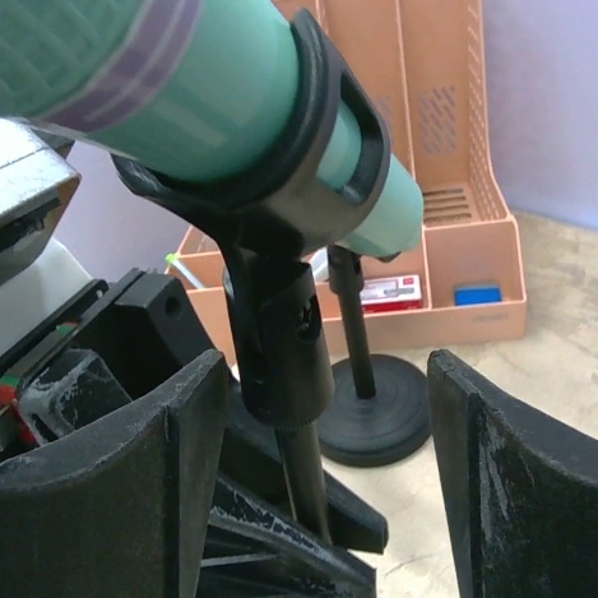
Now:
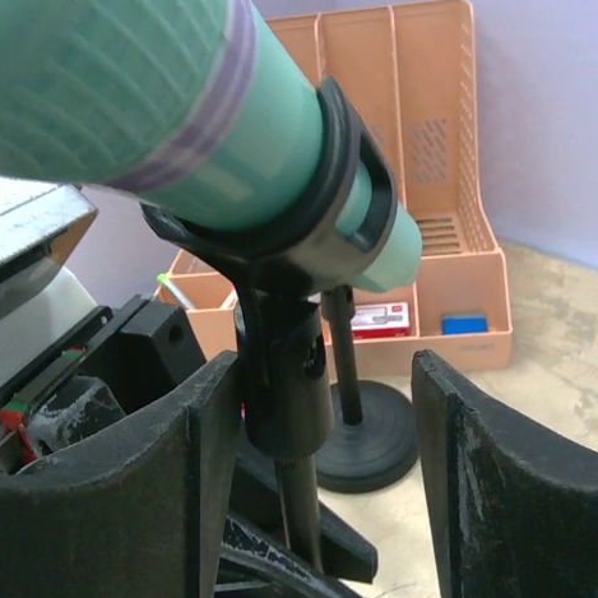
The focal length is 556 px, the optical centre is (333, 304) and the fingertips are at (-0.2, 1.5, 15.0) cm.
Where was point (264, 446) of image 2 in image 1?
[263, 416]
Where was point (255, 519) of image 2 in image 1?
[260, 491]
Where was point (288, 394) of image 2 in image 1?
[284, 360]
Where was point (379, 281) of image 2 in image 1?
[378, 241]
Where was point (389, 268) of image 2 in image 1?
[387, 226]
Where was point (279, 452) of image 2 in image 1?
[279, 420]
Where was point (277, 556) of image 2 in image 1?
[283, 527]
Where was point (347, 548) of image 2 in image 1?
[355, 519]
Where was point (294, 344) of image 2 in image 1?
[286, 306]
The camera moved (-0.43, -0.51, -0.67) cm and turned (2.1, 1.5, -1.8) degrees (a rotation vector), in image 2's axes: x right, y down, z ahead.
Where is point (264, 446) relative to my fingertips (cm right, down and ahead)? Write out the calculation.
Match in image 1: (263, 416)
Lens distortion: small
Corrected for the turn = (263, 416) rotated by (-2.1, -1.5, 1.8) degrees = (244, 435)
Shift in x = 244 − 264 = -20 px
Pixels from centre = 244 − 333 = -89 px
Depth = (focal length × move right − pixels from centre × move ahead) / shift = (556 × (-0.43) − (-89) × (-0.67)) / (-20) = (-239.08 − 59.63) / (-20) = -298.71 / (-20) = 14.9 cm
Right of the camera = (x − centre x) × depth / focal length = (264 − 333) × 14.9 / 556 = -1.8 cm
Down from the camera = (y − centre y) × depth / focal length = (446 − 304) × 14.9 / 556 = 3.8 cm
Offset = (right, down, depth) − fingertips = (-1.8, 3.8, 14.9) − (-0.2, 1.5, 15.0) = (-1.6, 2.3, -0.1) cm
If I closed now, would that point be between the fingertips? maybe
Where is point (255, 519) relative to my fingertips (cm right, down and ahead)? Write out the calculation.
Match in image 1: (260, 491)
Lens distortion: small
Corrected for the turn = (260, 491) rotated by (-2.1, -1.5, 1.8) degrees = (238, 512)
Shift in x = 238 − 255 = -17 px
Pixels from centre = 238 − 333 = -95 px
Depth = (focal length × move right − pixels from centre × move ahead) / shift = (556 × (-0.43) − (-95) × (-0.67)) / (-17) = (-239.08 − 63.65) / (-17) = -302.73 / (-17) = 17.8 cm
Right of the camera = (x − centre x) × depth / focal length = (255 − 333) × 17.8 / 556 = -2.5 cm
Down from the camera = (y − centre y) × depth / focal length = (519 − 304) × 17.8 / 556 = 6.9 cm
Offset = (right, down, depth) − fingertips = (-2.5, 6.9, 17.8) − (-0.2, 1.5, 15.0) = (-2.3, 5.4, 2.8) cm
If I closed now, would that point be between the fingertips? no
